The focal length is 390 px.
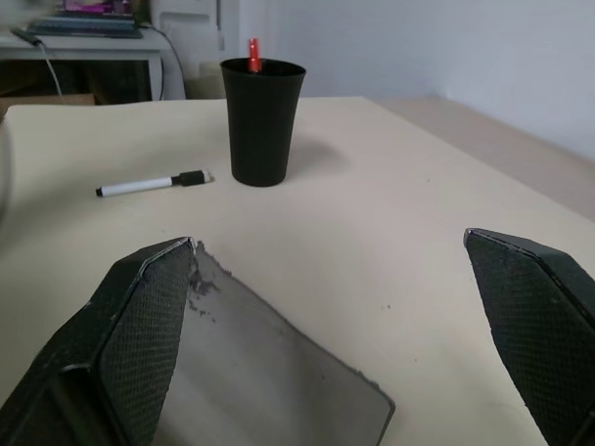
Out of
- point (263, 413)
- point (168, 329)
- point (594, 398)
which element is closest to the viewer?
point (594, 398)

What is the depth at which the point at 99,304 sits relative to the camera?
0.211 ft

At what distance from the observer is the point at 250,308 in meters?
0.252

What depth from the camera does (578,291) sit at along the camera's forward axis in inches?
2.56

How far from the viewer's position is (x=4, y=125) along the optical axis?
479 millimetres

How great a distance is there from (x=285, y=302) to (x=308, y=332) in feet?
0.096

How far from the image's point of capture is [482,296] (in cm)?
9.3

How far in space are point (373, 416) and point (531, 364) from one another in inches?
5.41

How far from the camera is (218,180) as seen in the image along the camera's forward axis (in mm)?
409

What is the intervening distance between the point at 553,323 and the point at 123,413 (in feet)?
0.245

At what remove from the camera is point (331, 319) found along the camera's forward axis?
0.825 feet

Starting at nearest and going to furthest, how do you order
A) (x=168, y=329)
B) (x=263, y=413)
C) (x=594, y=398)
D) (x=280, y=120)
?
(x=594, y=398) < (x=168, y=329) < (x=263, y=413) < (x=280, y=120)

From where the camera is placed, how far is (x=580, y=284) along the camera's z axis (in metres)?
0.067

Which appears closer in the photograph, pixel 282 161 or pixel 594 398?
pixel 594 398

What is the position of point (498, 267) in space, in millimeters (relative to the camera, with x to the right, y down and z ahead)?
(45, 10, 86)

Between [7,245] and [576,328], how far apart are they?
0.352m

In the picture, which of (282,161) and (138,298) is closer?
(138,298)

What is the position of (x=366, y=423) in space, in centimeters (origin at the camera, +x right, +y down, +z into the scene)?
(3.4, 9.9, 18.9)

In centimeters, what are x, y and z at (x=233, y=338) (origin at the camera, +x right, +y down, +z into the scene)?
(-3.9, 7.0, 23.1)

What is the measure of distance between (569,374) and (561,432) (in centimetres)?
1.1

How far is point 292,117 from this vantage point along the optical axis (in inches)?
15.62

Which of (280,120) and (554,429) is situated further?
(280,120)

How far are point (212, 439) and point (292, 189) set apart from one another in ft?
0.868
